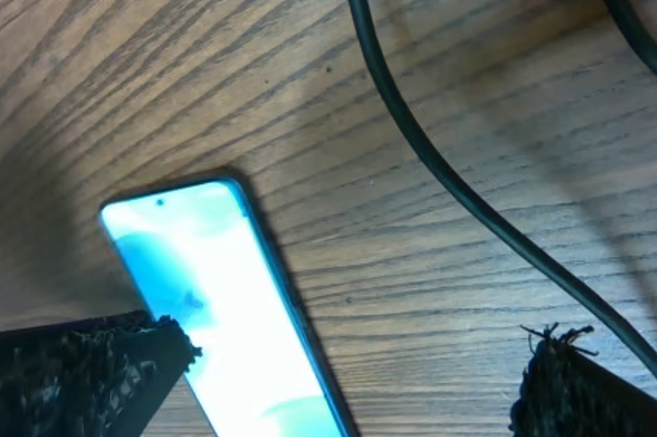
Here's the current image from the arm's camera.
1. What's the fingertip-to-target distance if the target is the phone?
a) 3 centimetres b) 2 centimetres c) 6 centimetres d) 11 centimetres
d
